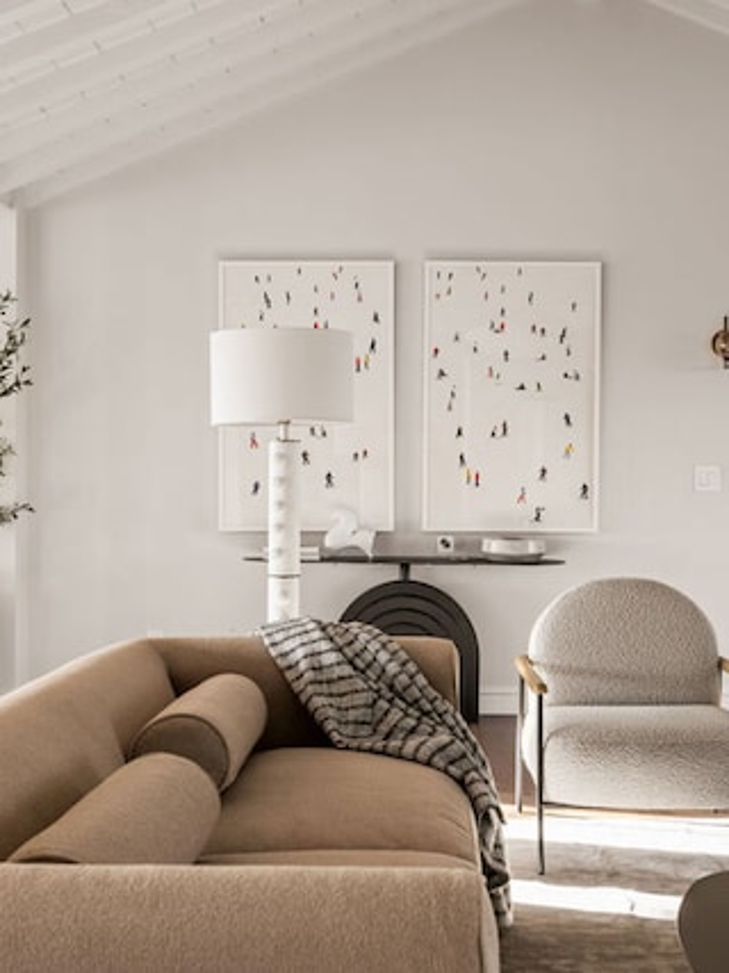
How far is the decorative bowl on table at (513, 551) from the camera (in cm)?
606.2
